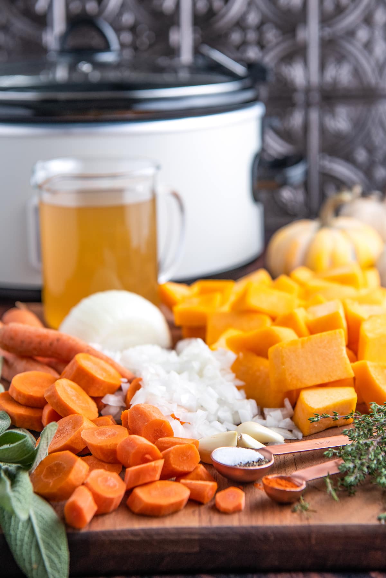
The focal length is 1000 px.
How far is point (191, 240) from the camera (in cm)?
91.1
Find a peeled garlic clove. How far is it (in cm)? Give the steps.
Location: (260, 432)
Endpoints: (238, 425), (283, 440)
Size in pixels = √((283 − 238)² + (440 − 425)²) = 47 px
Actual size ≈ 3.2 cm
Distance = focal length × actual size / size in pixels = 1000 × 3.2 / 47 = 68.1 cm
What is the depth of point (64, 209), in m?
0.818
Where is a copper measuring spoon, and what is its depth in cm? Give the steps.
Location: (271, 453)
Endpoints: (217, 471), (346, 436)
Size in pixels = √((346 − 217)² + (471 − 436)²) = 134 px
Actual size ≈ 8.3 cm
Distance = focal length × actual size / size in pixels = 1000 × 8.3 / 134 = 61.9 cm
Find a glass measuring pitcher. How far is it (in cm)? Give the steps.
Location: (99, 231)
Endpoints: (58, 326), (109, 159)
Size in pixels = √((109 − 58)² + (326 − 159)²) = 175 px
Actual size ≈ 14.6 cm
Distance = focal length × actual size / size in pixels = 1000 × 14.6 / 175 = 83.4 cm
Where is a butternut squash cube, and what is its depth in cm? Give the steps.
Location: (309, 361)
Endpoints: (270, 372), (345, 351)
Size in pixels = √((345 − 270)² + (372 − 351)²) = 78 px
Actual size ≈ 5.3 cm
Distance = focal length × actual size / size in pixels = 1000 × 5.3 / 78 = 67.9 cm
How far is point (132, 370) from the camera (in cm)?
73.8
